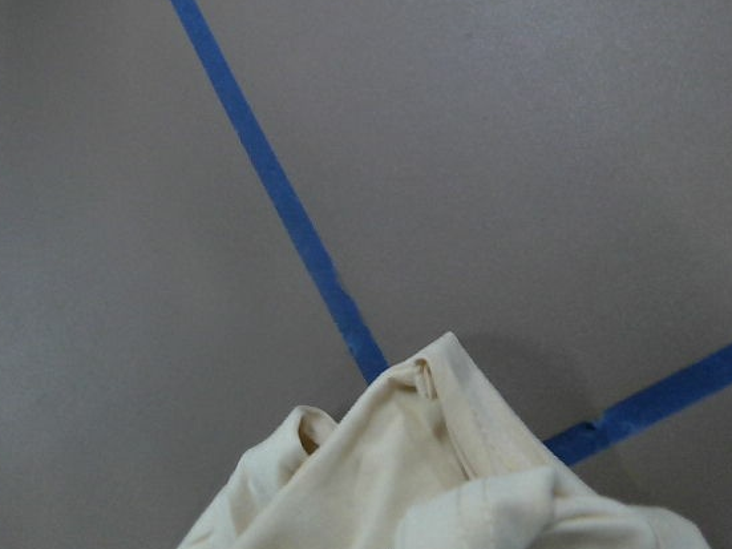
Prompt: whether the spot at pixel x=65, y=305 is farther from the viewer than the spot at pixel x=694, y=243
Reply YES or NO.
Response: YES

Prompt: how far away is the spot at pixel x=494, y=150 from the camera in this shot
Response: Close to 214 millimetres.

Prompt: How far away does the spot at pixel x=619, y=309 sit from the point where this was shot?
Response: Around 193 millimetres.

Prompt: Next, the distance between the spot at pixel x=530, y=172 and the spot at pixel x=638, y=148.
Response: Around 34 millimetres, point to point.

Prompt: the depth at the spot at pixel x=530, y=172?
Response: Around 208 millimetres.

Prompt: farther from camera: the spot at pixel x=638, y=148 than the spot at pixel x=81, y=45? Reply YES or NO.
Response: NO

